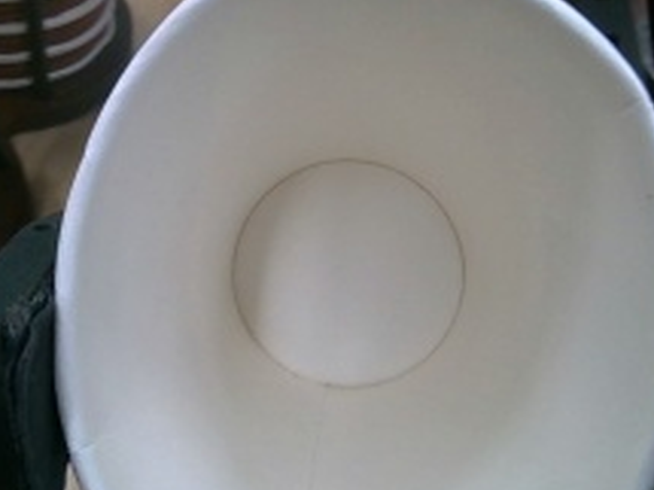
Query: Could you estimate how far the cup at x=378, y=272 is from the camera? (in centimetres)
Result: 11.5
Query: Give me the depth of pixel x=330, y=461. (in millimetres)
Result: 95
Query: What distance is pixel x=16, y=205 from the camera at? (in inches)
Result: 9.1
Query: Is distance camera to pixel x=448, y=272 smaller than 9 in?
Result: Yes
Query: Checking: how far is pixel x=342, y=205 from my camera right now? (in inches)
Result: 4.4
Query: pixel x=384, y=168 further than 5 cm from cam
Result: Yes
